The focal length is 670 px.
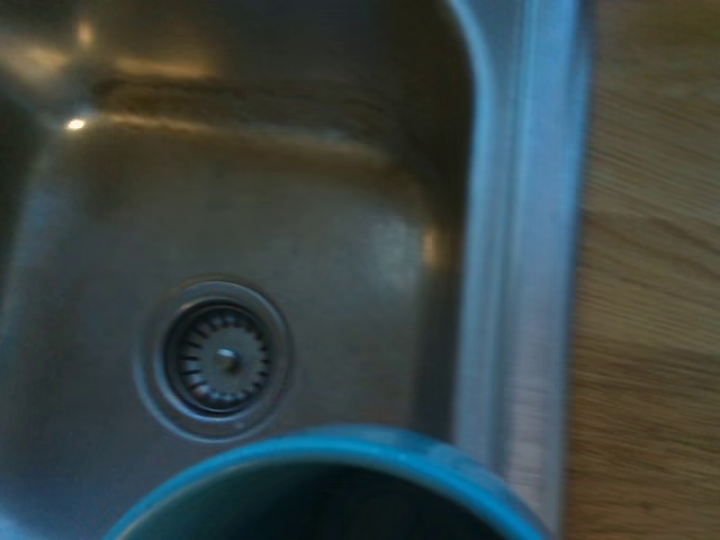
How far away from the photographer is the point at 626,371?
0.917ft

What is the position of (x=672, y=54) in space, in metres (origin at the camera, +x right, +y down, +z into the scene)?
(0.134, -0.097, 0.301)

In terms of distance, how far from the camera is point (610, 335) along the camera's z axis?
0.927 ft

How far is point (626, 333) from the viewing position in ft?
0.924

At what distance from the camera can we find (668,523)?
0.267 metres

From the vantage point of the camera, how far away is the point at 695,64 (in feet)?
0.980

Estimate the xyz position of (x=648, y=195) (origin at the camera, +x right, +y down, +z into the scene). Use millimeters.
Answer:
(118, -33, 288)

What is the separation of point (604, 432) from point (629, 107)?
0.461 ft

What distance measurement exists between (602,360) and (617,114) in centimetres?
10.8

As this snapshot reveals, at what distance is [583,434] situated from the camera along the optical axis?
0.913ft

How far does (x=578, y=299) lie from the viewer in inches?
11.31

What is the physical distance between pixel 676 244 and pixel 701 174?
3.3cm

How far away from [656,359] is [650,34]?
14.5cm

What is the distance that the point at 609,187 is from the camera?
0.958ft

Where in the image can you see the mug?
[327,450]
